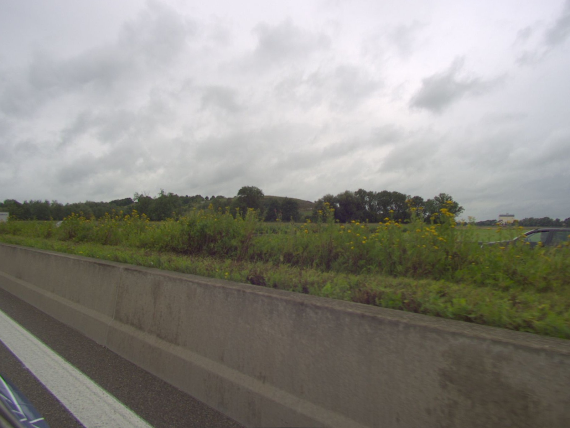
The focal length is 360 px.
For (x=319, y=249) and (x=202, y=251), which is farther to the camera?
(x=202, y=251)

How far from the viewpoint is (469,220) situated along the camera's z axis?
3695 mm

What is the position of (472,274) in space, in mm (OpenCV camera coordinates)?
(1853, 575, 3490)

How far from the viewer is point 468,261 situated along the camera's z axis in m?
3.55

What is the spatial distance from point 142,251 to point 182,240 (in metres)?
0.84

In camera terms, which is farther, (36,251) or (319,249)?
(36,251)

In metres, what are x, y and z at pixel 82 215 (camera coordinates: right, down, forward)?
(-6.85, 0.04, 12.09)

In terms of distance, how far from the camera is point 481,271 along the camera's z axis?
11.4ft

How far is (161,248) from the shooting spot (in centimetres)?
712

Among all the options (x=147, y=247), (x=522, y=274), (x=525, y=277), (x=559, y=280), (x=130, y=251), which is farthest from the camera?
(x=147, y=247)

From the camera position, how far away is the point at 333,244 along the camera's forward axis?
4.74 m

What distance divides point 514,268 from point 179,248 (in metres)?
5.37

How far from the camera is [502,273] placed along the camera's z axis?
11.2 feet

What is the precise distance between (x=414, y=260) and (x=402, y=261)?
329mm

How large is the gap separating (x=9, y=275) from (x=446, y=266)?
8.74m

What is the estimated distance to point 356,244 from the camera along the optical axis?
4449 millimetres

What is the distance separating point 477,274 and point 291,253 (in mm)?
2624

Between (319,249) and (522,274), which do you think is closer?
(522,274)

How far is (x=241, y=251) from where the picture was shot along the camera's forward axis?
19.4 feet

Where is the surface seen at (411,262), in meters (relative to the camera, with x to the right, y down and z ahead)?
(1.42, 0.53, 3.97)

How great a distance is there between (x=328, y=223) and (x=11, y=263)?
7295 mm

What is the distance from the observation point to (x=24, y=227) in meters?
15.5

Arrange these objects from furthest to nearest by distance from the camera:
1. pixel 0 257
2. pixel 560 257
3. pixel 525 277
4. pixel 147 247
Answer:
pixel 0 257, pixel 147 247, pixel 560 257, pixel 525 277
